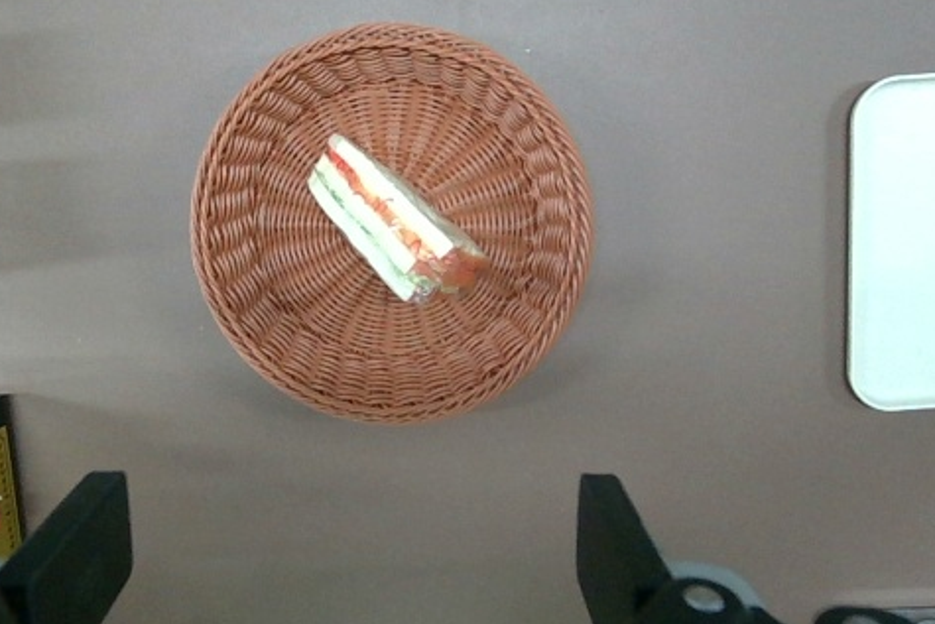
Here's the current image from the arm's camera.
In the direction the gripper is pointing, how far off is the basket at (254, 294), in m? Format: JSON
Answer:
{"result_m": 0.428}
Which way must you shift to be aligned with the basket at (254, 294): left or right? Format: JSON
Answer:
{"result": "left"}
